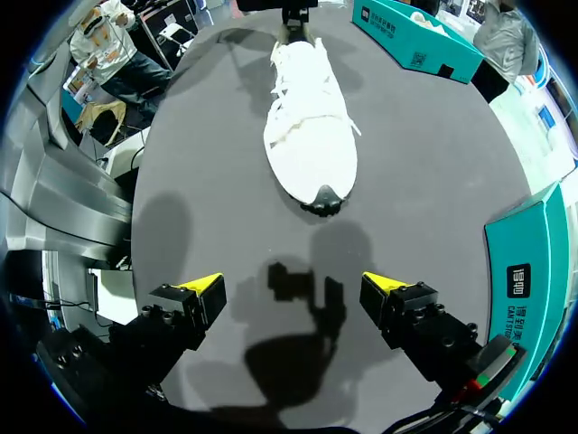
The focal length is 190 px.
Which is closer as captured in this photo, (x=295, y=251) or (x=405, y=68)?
(x=295, y=251)

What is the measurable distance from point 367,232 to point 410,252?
0.069 meters

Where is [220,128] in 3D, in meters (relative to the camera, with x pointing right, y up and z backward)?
(-0.124, 0.136, -0.293)

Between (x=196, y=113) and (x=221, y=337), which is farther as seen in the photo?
(x=196, y=113)

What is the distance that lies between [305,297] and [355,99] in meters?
0.325

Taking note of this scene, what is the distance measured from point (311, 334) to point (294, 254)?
4.13 inches

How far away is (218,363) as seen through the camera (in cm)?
18.6

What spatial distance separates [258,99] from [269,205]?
20.6 cm

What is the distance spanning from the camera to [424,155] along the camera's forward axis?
0.823 feet

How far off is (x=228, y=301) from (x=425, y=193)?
0.311m

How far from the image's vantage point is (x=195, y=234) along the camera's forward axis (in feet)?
0.796

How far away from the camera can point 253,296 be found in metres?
0.214

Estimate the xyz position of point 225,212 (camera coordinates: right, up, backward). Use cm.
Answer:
(-9.2, -0.6, -24.8)

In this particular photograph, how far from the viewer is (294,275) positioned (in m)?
0.219

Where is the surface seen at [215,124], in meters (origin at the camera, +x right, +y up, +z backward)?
(-0.138, 0.149, -0.298)

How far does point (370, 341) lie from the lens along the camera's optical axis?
185 mm

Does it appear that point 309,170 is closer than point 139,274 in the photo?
Yes

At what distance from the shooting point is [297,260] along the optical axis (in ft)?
0.734

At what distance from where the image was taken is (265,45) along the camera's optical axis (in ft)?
1.244

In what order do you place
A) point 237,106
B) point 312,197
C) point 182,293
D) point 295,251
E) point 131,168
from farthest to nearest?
point 131,168
point 237,106
point 295,251
point 312,197
point 182,293

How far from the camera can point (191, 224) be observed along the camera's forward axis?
9.73 inches

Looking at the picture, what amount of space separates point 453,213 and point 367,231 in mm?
158

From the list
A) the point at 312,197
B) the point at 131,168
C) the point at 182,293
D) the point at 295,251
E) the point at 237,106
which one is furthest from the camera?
the point at 131,168
